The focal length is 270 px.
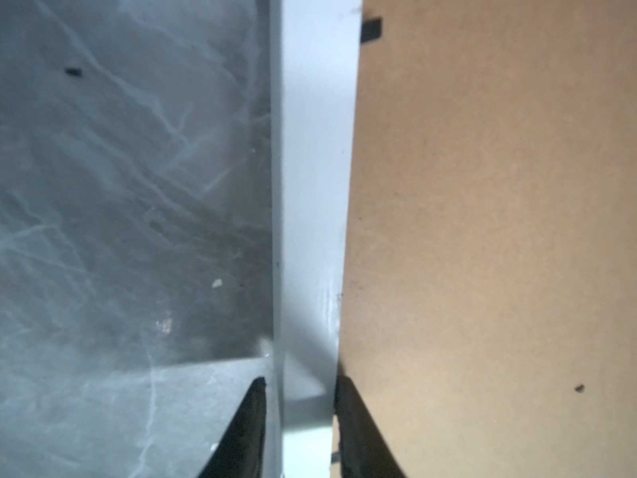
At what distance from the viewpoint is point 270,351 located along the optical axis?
4.27 inches

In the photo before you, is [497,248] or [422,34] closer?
[422,34]

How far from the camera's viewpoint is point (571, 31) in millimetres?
82

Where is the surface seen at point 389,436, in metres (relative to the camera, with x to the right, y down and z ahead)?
(0.018, 0.046, 0.067)

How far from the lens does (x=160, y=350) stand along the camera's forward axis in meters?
0.10

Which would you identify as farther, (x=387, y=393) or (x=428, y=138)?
(x=387, y=393)

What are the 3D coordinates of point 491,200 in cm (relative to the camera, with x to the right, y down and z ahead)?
(5.9, -1.2, 9.4)

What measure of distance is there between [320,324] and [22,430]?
0.12m

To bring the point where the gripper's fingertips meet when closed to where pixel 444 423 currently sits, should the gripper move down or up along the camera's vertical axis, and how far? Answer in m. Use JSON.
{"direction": "down", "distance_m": 0.030}

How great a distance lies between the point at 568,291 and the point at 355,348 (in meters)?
0.09

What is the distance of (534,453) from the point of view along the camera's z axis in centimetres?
14.4

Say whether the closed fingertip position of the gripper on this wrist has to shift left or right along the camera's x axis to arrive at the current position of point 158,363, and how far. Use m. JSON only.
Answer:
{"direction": "left", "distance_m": 0.055}

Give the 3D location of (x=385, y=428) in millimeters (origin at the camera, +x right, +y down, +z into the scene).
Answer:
(17, 46, 69)

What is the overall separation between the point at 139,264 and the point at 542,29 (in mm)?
139

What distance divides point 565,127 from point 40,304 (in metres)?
0.18

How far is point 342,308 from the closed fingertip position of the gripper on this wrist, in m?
0.03

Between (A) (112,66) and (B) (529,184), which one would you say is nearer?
(A) (112,66)

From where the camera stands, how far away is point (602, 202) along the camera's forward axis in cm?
10.6

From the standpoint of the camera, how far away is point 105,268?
0.08m

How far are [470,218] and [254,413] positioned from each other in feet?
0.30

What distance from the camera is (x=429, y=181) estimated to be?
87mm

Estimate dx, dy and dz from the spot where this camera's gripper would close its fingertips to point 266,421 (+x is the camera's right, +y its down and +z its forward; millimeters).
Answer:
(-17, 24, 23)

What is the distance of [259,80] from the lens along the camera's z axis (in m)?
0.08

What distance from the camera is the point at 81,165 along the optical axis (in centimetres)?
7.5

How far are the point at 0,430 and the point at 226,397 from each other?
79 millimetres
